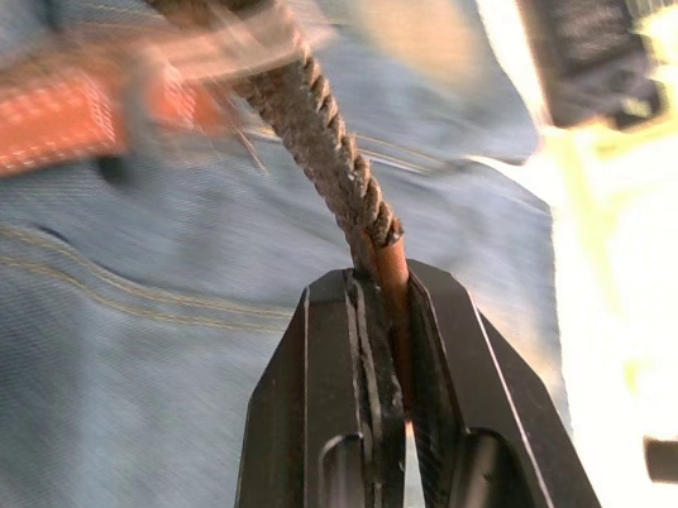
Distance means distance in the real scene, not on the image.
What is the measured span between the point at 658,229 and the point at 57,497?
56.1 cm

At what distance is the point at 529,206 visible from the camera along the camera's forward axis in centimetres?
44.3

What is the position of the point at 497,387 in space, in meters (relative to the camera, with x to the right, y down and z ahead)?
(0.021, 0.017, 0.064)

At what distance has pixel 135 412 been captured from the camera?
154 mm

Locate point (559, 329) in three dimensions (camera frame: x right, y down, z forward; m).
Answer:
(0.204, 0.070, 0.454)

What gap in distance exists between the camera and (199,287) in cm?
18.1

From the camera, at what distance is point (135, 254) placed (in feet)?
0.54

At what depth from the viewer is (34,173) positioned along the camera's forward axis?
144 millimetres

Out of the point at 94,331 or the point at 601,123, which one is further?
the point at 601,123

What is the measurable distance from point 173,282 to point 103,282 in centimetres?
2.5

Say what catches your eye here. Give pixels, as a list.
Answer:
- braided belt (320, 153)

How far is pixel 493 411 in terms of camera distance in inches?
2.38

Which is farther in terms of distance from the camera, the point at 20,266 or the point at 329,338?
the point at 20,266

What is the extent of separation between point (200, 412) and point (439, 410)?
12.8cm

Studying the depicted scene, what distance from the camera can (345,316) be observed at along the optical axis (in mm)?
73

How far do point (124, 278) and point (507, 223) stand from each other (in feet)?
1.05

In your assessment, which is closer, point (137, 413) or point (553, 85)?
point (137, 413)

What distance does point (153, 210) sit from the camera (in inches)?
6.78
